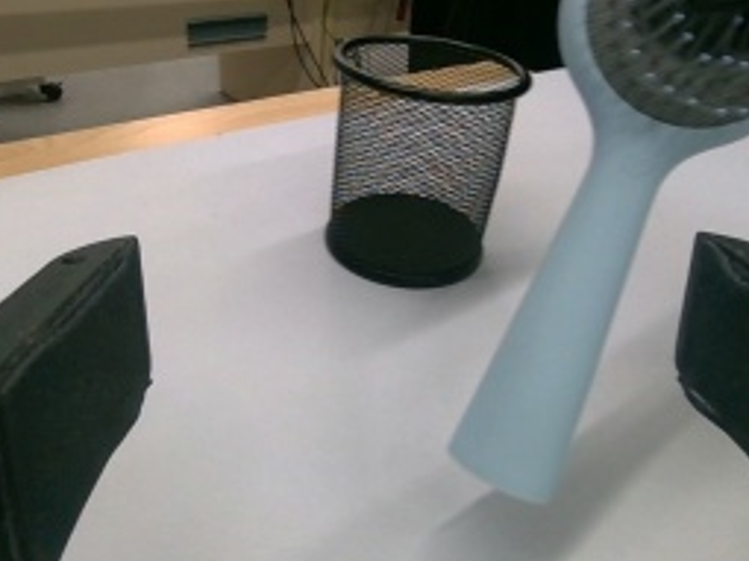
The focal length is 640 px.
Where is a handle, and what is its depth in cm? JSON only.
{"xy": [518, 427], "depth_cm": 17.2}
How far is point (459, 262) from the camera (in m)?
0.31
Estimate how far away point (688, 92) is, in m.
0.17
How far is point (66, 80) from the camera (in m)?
2.13
